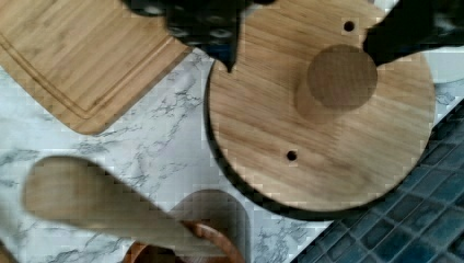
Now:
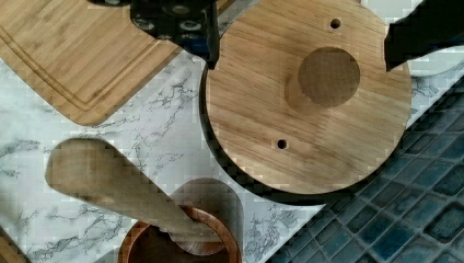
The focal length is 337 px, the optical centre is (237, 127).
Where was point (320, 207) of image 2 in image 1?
[330, 223]
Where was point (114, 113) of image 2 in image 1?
[115, 122]
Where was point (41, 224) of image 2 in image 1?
[40, 236]
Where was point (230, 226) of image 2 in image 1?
[237, 243]
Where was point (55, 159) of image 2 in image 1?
[29, 182]
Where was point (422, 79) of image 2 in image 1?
[438, 86]
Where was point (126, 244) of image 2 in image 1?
[126, 262]
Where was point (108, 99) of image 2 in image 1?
[109, 107]
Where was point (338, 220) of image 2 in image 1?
[351, 235]
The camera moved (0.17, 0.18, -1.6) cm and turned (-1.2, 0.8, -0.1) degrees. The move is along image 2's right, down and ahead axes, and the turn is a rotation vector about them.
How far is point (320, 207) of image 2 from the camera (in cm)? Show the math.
Match in image 1: (330, 223)
Lens distortion: small
Without the rotation = (330, 223) rotated by (1.2, -0.8, 0.1) degrees = (324, 215)
Parallax in y = 215 - 207 = 8 px, too small to triangulate
Depth by eye ≈ 39.7 cm
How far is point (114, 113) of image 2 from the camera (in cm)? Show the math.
Match in image 1: (115, 122)
Lens distortion: small
Without the rotation = (115, 122) rotated by (1.2, -0.8, 0.1) degrees = (110, 115)
Parallax in x = 110 - 114 = -4 px, too small to triangulate
Depth by eye ≈ 39.4 cm
